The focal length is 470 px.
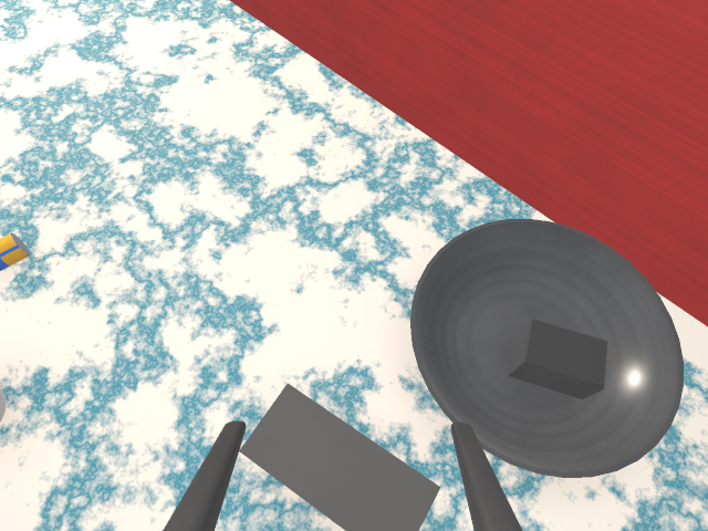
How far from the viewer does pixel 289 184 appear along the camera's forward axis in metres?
0.413

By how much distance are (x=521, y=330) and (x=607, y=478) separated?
0.353 feet

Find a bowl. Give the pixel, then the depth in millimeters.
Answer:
(563,291), 361 millimeters

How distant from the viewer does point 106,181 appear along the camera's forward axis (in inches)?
16.14

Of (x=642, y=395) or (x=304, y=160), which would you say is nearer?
(x=642, y=395)

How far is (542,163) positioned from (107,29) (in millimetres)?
482

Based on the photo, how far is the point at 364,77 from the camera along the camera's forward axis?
60.9 cm

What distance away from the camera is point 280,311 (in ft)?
1.172

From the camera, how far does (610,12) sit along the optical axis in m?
0.356

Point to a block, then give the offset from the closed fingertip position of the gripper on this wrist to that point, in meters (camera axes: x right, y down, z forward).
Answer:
(337, 467), offset (-0.006, 0.049, 0.083)

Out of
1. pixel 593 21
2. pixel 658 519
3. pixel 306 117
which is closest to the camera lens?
pixel 658 519

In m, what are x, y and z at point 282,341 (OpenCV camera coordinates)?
(-0.052, 0.056, 0.346)

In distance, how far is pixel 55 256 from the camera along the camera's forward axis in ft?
1.230

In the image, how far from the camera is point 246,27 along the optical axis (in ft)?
1.674

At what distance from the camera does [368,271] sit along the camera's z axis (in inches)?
14.75

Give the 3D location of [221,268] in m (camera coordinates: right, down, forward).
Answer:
(-0.104, 0.002, 0.373)

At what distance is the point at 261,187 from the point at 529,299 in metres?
0.239

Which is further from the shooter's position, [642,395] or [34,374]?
[34,374]

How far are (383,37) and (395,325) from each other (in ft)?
1.170
